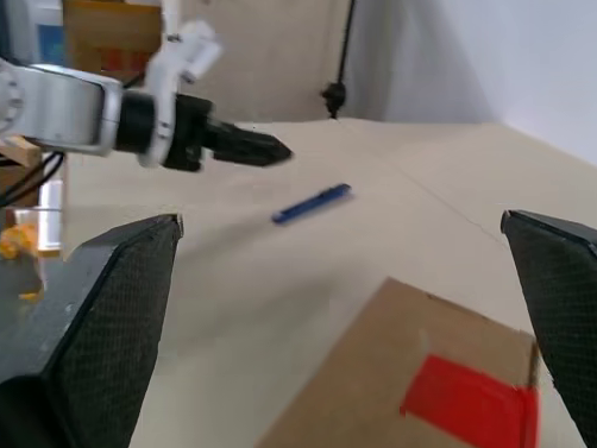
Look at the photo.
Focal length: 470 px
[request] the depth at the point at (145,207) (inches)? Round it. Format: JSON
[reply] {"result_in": 18}
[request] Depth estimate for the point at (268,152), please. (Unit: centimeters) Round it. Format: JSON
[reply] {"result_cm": 39}
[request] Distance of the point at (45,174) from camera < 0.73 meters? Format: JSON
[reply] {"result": true}
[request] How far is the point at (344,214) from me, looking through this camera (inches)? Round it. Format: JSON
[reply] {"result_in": 20}
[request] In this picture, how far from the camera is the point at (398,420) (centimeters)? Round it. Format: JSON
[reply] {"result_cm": 19}
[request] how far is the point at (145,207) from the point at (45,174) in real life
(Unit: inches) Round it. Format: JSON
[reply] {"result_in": 4}
